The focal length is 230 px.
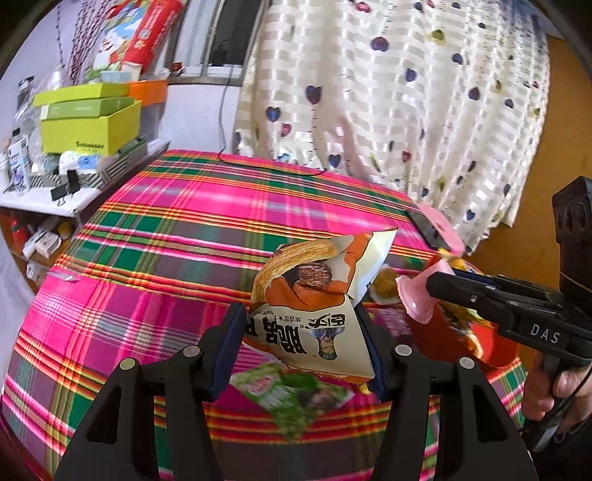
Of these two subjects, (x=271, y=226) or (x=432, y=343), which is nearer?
(x=432, y=343)

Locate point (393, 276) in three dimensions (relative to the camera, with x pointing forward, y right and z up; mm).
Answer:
(300, 140, -39)

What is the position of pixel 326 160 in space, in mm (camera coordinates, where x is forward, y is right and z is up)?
(685, 104, 280)

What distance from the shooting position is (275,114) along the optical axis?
54.7cm

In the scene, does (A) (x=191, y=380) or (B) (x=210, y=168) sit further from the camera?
(B) (x=210, y=168)

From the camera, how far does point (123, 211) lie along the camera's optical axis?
11.55 inches

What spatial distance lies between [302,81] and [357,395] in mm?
751

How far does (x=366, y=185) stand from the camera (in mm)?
643

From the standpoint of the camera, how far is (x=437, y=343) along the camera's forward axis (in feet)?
0.678

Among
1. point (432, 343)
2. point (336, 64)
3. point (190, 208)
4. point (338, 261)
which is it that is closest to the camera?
point (338, 261)

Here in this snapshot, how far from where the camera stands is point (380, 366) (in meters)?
0.070

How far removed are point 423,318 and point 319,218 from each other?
283 millimetres

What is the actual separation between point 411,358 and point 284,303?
0.194ft

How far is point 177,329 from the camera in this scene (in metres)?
0.188

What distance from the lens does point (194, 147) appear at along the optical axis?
67.8 centimetres

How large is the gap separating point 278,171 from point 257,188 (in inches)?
5.25

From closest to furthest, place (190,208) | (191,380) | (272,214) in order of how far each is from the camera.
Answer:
(191,380), (190,208), (272,214)

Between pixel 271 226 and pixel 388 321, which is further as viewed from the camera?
pixel 271 226

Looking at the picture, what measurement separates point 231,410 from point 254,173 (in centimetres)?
47.8

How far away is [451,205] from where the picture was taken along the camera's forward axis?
0.818 meters

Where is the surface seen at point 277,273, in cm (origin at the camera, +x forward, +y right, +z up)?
(10.8, -0.8, -1.2)

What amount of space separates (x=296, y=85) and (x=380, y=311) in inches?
25.89

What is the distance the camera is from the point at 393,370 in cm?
6.7
